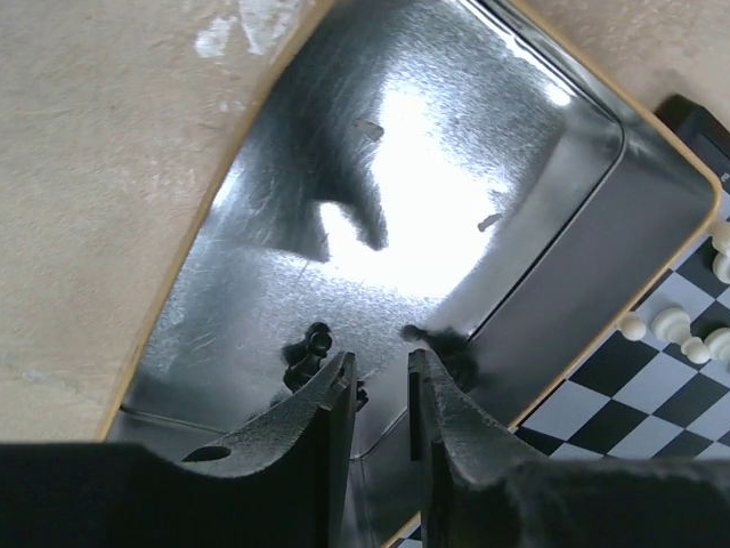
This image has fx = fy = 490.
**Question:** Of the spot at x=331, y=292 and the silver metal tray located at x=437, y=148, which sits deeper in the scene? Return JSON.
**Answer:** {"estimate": "spot at x=331, y=292"}

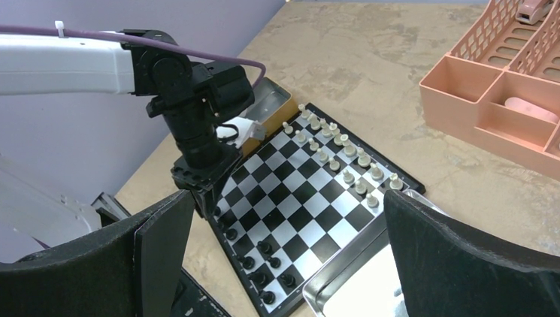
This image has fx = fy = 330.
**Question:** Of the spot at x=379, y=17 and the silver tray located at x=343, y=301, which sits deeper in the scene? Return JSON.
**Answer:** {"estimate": "spot at x=379, y=17"}

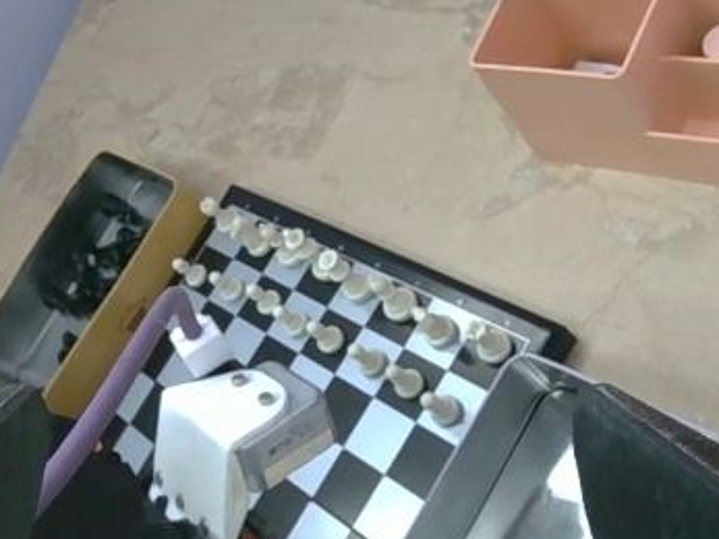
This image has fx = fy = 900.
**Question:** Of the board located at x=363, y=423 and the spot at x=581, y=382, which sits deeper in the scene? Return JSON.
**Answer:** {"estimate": "board located at x=363, y=423"}

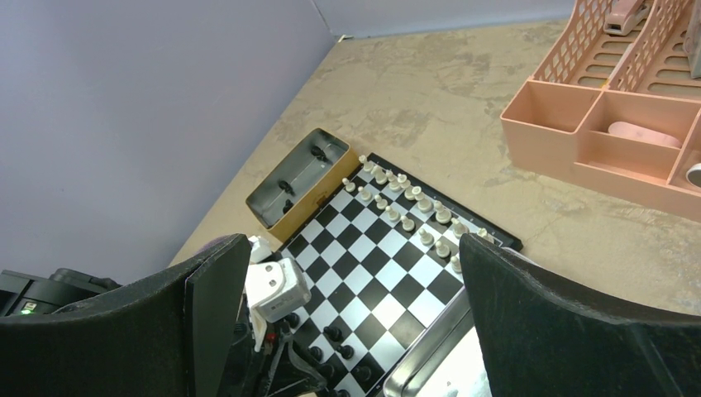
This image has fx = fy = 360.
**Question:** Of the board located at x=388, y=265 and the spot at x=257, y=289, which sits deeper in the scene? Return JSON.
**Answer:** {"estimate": "board located at x=388, y=265"}

